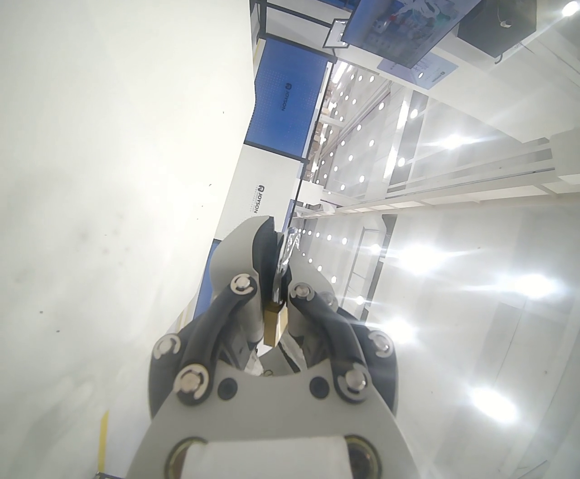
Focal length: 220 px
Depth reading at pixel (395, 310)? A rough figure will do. 5.53 meters
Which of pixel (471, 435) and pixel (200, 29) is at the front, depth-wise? Pixel (200, 29)
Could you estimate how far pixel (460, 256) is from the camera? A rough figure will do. 4.26 meters
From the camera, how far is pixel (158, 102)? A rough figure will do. 0.18 meters
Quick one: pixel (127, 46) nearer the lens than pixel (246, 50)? Yes
